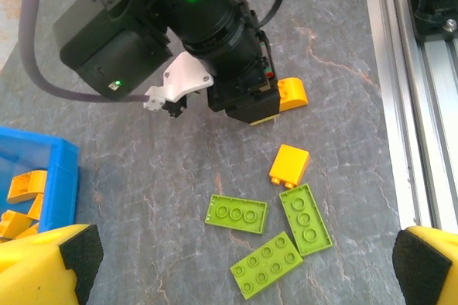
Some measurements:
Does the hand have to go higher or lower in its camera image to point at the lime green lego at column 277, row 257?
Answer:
Down
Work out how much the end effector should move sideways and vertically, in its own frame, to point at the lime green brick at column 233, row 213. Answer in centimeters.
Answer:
1.5 cm to the left / 15.3 cm down
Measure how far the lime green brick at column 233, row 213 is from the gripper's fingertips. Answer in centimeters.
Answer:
24.0 cm
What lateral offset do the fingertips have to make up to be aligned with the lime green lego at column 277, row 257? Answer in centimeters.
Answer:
2.8 cm to the right
